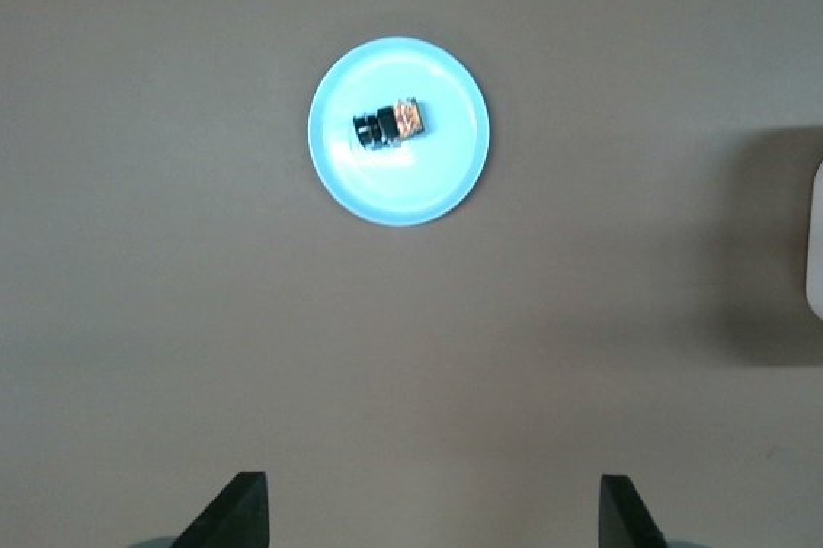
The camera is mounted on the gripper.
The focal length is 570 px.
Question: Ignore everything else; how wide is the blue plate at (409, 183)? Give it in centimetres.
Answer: 18.5cm.

